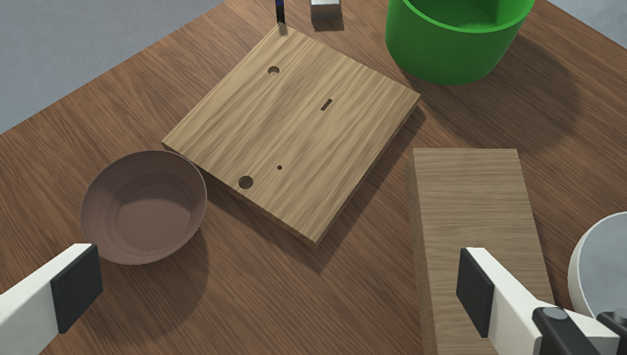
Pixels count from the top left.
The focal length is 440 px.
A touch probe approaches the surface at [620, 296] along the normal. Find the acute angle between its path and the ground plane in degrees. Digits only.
90

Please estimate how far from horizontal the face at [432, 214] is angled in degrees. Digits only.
0

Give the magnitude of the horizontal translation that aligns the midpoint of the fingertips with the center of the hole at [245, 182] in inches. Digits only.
6.2

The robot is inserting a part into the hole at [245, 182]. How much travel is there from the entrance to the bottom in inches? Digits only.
0.4

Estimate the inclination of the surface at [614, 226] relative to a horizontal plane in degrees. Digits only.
70

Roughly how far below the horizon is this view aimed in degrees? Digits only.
63

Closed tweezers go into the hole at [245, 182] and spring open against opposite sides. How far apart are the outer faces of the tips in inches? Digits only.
0.6

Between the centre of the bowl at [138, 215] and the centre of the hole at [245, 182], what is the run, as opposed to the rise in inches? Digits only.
3.5

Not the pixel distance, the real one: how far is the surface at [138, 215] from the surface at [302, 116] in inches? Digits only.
7.3

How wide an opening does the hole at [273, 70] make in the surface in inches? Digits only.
0.5

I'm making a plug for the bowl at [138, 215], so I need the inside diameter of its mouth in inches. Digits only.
4.2

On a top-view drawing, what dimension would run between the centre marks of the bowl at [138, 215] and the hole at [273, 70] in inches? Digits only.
7.8

